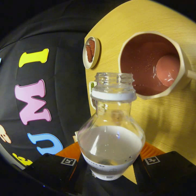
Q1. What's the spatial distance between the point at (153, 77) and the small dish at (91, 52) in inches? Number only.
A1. 14.5

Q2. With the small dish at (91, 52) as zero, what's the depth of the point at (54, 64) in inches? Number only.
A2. 9.1

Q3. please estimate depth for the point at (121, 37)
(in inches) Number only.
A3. 9.2

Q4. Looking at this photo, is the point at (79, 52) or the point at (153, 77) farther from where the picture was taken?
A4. point at (79, 52)

